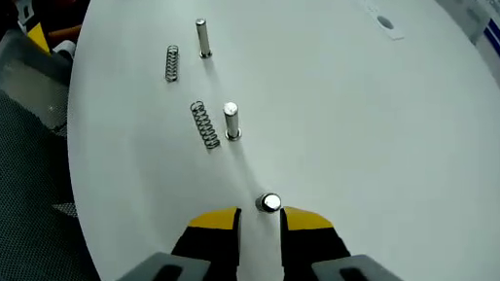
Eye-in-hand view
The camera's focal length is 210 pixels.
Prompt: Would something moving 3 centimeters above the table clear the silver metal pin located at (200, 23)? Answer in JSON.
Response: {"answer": false}

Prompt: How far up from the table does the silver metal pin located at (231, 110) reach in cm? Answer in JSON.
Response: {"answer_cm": 5.8}

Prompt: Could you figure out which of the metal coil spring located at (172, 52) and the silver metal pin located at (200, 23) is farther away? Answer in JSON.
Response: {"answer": "metal coil spring"}

